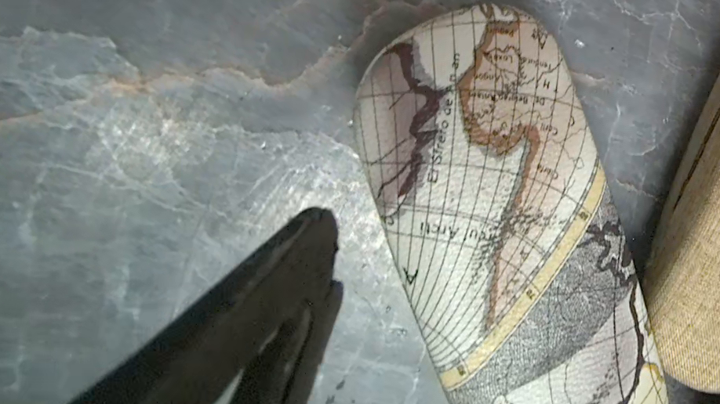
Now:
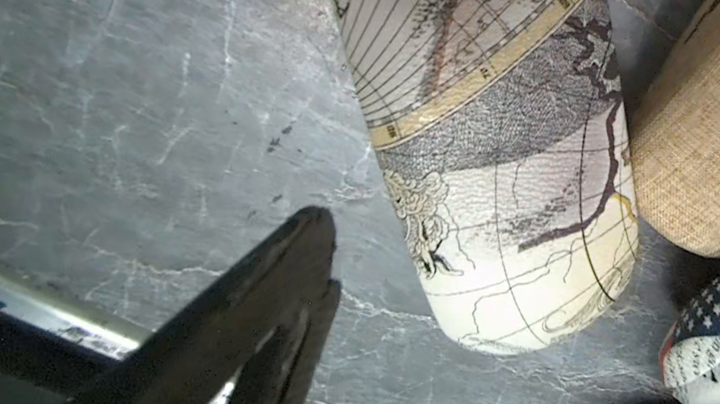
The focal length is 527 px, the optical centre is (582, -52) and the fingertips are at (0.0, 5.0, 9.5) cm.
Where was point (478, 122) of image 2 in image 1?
[530, 338]
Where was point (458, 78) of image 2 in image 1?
[510, 306]
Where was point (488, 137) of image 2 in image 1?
[539, 349]
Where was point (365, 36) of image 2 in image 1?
[433, 294]
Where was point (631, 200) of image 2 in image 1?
[658, 363]
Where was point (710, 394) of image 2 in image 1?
out of view
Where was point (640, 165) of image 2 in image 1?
[659, 329]
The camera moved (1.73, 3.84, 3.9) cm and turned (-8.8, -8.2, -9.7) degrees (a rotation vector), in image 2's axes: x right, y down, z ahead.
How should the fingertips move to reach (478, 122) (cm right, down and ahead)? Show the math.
Match in image 1: (530, 338)
Lens distortion: small, but non-square pixels can throw off triangulation
Depth by eye ~ 12.6 cm
Right of the camera ~ -2.5 cm
Down from the camera ~ 3.9 cm
From the fingertips = (right, down, depth) - fingertips = (-2.5, 3.9, 12.6) - (0.0, 5.0, 9.5) = (-2.5, -1.1, 3.1) cm
Would the fingertips close on that exact spot? no
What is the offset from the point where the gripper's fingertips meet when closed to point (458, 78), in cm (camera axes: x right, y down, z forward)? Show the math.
Match in image 1: (510, 306)
Lens distortion: small, but non-square pixels can throw off triangulation
Depth by eye ~ 12.2 cm
Right of the camera ~ -2.9 cm
Down from the camera ~ 2.8 cm
From the fingertips = (right, down, depth) - fingertips = (-2.9, 2.8, 12.2) - (0.0, 5.0, 9.5) = (-2.9, -2.2, 2.7) cm
Would the fingertips close on that exact spot? no
